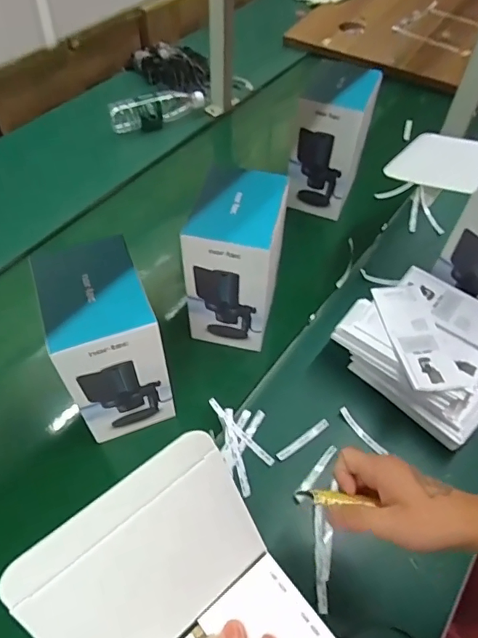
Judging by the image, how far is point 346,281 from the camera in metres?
0.845

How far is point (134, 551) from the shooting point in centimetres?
30.0

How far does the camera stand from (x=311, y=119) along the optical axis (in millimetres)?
811

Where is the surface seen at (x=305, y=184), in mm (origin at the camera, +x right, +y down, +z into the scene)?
(130, -263, 917)

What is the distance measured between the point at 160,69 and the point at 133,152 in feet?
0.779

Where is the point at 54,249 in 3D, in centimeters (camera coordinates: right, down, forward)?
(-47.5, -17.9, 121.0)

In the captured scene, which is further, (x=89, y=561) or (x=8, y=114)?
(x=8, y=114)

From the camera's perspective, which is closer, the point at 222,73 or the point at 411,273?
the point at 411,273

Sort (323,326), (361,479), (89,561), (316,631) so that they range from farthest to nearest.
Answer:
(323,326), (361,479), (316,631), (89,561)

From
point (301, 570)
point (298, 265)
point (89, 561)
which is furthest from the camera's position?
point (298, 265)

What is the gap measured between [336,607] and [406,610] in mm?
83

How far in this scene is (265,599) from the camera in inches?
13.81

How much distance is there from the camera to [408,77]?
1288 millimetres

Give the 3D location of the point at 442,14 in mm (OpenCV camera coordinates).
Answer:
(623, -929, 1435)

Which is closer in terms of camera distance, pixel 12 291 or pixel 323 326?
pixel 323 326

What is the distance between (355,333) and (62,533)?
49.7 cm

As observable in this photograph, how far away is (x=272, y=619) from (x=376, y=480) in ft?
0.458

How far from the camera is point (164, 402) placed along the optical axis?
644 millimetres

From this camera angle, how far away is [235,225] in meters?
0.604

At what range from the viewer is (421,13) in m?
1.508

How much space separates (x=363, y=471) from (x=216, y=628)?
0.176m

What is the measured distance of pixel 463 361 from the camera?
2.171 ft

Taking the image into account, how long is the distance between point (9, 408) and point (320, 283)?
0.826 meters
